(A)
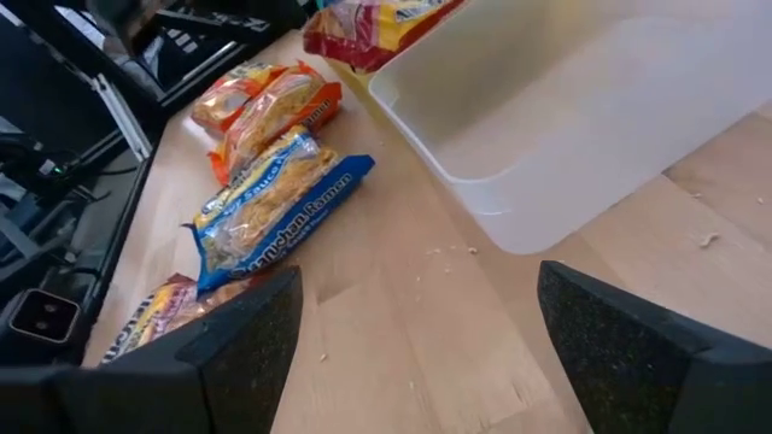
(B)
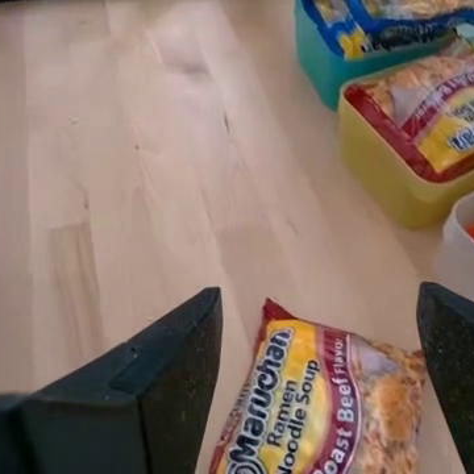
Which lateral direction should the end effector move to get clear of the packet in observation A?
right
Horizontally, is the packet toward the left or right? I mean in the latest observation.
right
